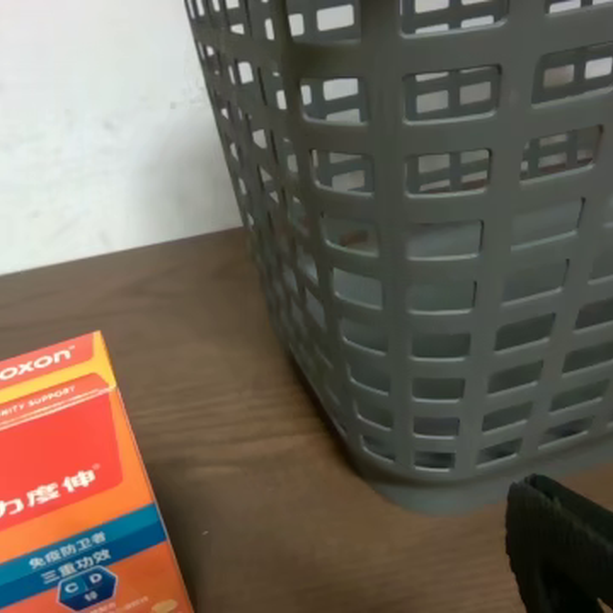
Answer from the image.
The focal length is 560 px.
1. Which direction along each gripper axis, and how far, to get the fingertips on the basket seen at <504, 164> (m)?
Right: 0.077 metres / up: 0.039 metres / forward: 0.092 metres
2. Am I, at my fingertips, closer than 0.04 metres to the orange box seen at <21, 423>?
No
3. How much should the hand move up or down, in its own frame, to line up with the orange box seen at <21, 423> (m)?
Down: 0.033 metres
